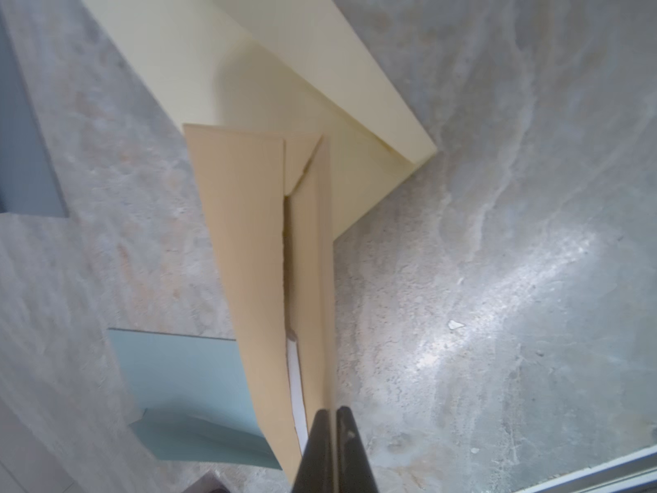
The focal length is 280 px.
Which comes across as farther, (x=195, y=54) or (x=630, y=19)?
(x=195, y=54)

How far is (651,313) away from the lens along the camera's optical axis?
0.115 meters

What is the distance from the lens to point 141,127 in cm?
19.6

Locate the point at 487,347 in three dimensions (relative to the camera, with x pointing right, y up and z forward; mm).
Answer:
(86, -51, 146)

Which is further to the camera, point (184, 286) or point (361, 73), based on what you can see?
point (184, 286)

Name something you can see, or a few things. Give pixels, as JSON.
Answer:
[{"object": "envelope", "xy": [249, 256]}]

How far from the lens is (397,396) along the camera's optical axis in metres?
0.177

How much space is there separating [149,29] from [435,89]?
16.9 cm

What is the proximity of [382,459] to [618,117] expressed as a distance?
0.225 meters

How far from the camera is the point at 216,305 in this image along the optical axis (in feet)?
0.721

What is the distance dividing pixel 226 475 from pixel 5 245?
352 millimetres

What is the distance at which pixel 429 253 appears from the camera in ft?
0.473

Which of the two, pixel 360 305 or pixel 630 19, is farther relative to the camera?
pixel 360 305

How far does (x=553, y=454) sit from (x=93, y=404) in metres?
0.500

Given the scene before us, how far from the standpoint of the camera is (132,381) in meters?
0.308

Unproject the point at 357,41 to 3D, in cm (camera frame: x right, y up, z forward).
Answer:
(1.3, 8.7, 13.1)

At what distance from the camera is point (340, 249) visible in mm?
164

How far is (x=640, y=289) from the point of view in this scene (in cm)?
11.5
